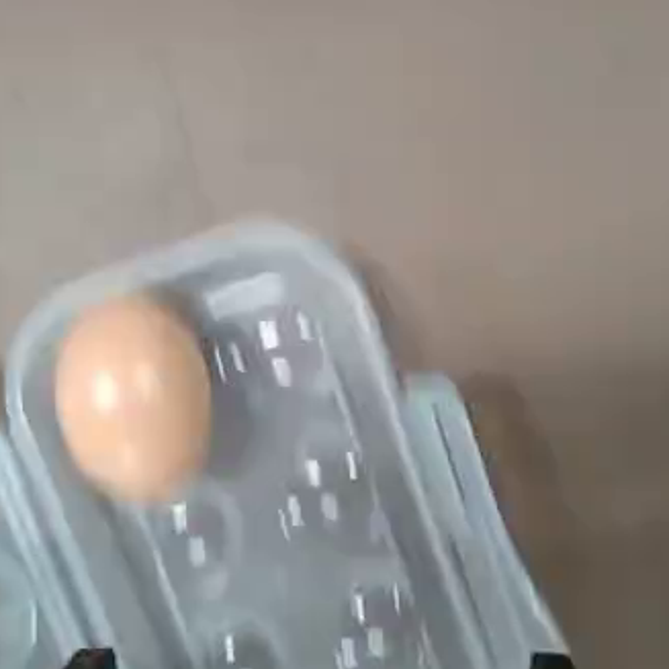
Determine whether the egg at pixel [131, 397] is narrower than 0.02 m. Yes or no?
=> No
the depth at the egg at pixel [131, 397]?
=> 0.209 m from the camera.
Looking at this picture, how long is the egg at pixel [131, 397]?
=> It measures roughly 0.061 m.
